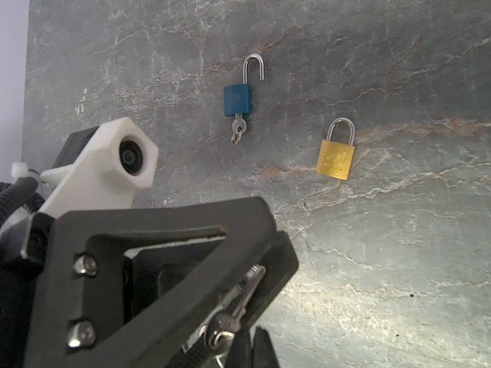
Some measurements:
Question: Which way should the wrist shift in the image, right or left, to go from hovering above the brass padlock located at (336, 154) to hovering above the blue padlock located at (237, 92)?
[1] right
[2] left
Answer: 2

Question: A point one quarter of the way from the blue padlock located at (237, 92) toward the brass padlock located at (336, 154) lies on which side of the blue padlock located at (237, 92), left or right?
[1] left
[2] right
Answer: 2

